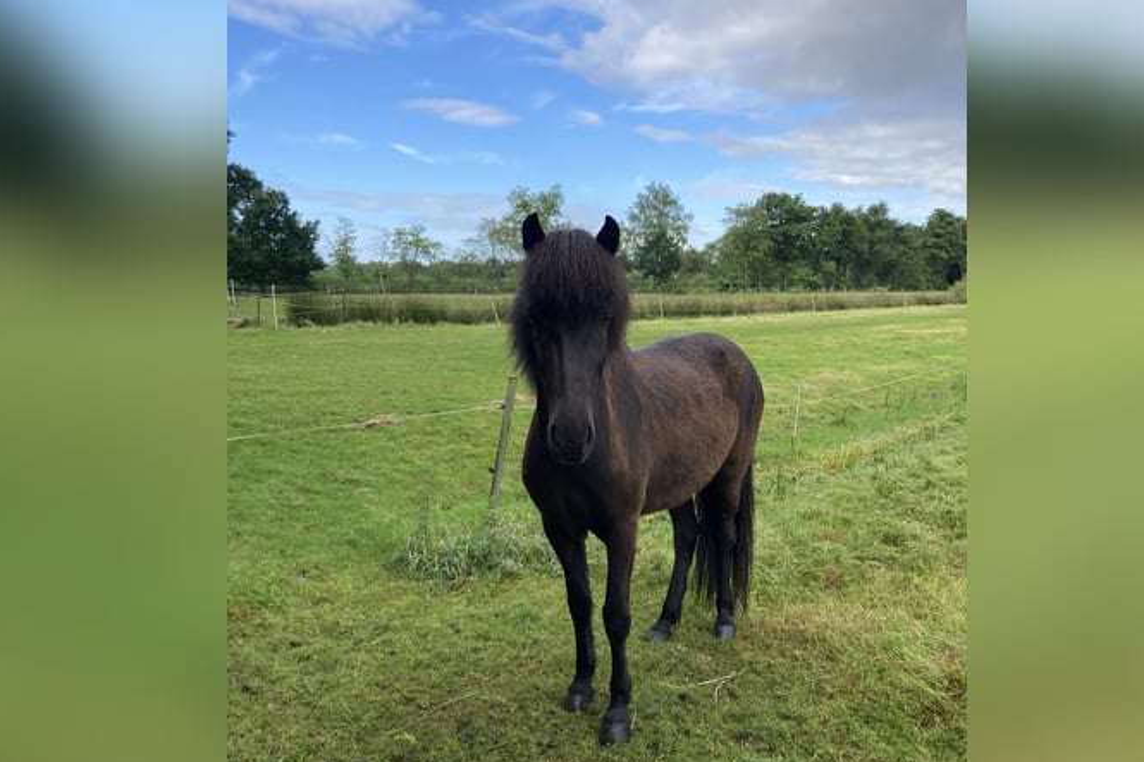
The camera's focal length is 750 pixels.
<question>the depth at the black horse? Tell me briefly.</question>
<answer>I'd estimate 7.2 ft.</answer>
